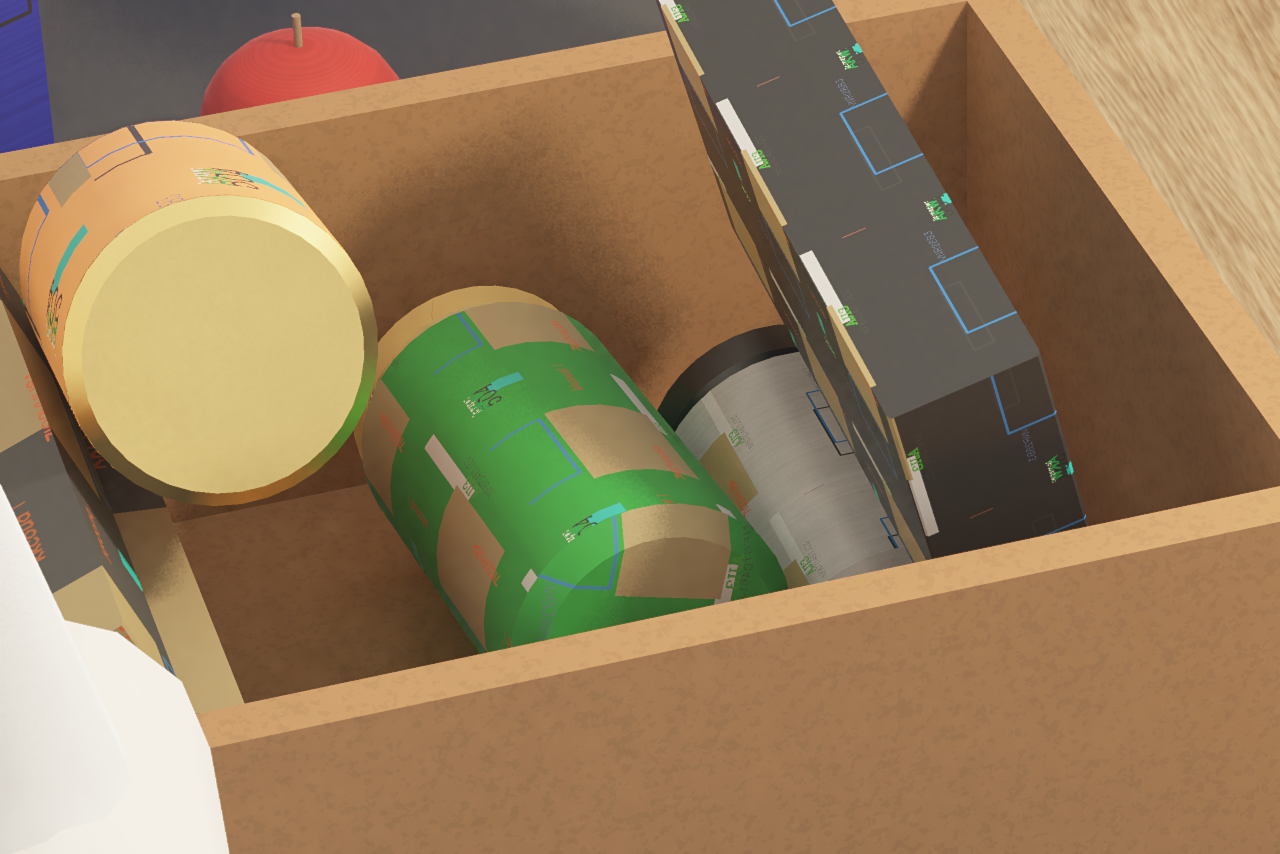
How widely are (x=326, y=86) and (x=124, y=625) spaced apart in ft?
1.19

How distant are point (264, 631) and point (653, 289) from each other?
5.68 inches

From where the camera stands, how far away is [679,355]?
56.79 inches

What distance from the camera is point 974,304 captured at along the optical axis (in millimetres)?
1214

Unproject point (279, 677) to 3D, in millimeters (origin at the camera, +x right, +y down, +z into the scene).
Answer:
(-94, 65, 1366)

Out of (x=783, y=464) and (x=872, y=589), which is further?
(x=783, y=464)

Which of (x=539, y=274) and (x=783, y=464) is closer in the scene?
(x=783, y=464)

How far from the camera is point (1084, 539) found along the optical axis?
3.954 ft

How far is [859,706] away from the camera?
47.30 inches

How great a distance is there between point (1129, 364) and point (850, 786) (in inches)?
6.77

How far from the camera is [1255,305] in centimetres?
285.8

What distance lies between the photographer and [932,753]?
121.6 cm

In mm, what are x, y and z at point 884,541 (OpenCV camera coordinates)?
(60, 28, 1285)

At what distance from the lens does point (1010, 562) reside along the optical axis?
1.20 m

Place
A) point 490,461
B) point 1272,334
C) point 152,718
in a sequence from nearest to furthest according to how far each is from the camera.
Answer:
point 152,718 → point 490,461 → point 1272,334

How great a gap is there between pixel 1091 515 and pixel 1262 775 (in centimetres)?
15.4

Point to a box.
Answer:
(875, 277)

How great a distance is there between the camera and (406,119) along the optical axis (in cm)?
137.5
